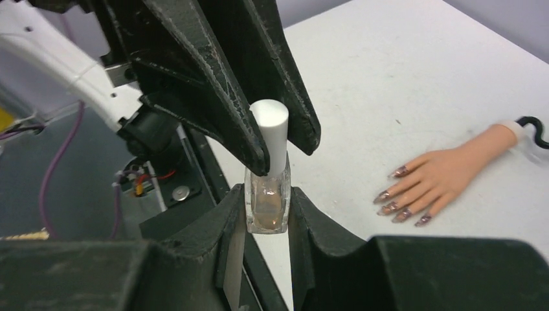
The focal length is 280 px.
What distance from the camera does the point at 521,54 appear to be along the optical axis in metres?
0.603

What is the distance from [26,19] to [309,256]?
473mm

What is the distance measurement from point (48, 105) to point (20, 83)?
0.068 meters

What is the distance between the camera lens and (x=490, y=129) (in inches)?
18.26

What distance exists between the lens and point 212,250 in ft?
0.208

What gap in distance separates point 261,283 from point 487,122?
502mm

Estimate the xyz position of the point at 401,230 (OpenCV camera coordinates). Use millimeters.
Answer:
(203, 119, 439)

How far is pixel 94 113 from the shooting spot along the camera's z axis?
0.647m

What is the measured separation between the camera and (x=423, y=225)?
43.9 cm

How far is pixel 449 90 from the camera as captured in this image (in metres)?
0.573

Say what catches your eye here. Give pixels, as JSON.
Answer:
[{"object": "small clear polish bottle", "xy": [267, 205]}]

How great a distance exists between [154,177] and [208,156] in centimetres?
10.7

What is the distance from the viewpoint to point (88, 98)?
39.6 cm

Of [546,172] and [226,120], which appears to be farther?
[546,172]

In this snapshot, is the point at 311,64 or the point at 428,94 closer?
the point at 428,94

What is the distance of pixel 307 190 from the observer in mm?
493

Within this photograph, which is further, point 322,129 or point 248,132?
point 322,129

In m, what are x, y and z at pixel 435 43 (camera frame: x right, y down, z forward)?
(0.380, -0.261, 0.649)
